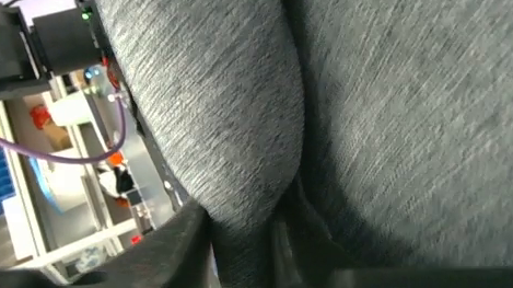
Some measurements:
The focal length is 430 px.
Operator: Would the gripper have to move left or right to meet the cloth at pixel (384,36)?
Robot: Right
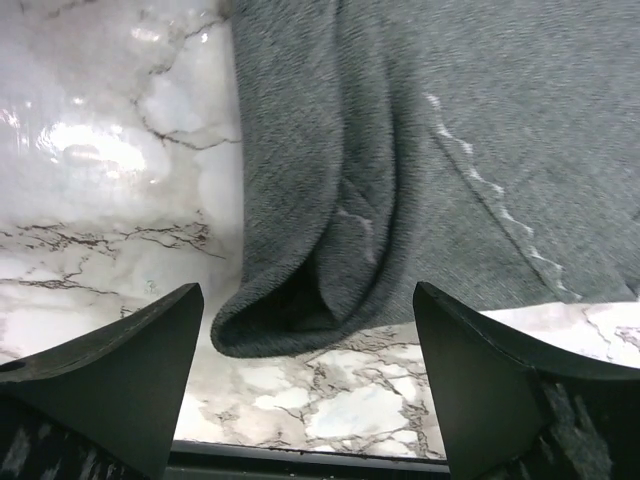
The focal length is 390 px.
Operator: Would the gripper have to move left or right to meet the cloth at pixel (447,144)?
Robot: Right
